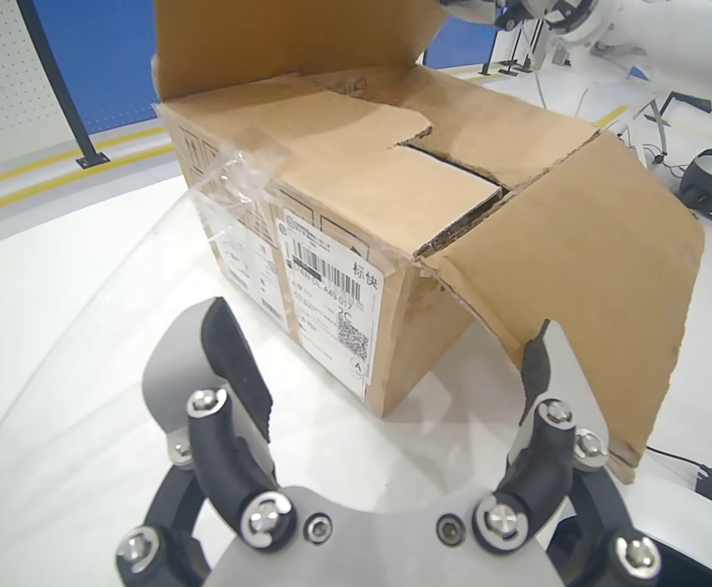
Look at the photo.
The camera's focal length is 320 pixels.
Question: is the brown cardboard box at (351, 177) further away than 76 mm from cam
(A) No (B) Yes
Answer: (B) Yes

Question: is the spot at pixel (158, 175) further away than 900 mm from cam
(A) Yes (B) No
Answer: (A) Yes

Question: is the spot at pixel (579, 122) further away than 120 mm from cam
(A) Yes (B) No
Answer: (A) Yes

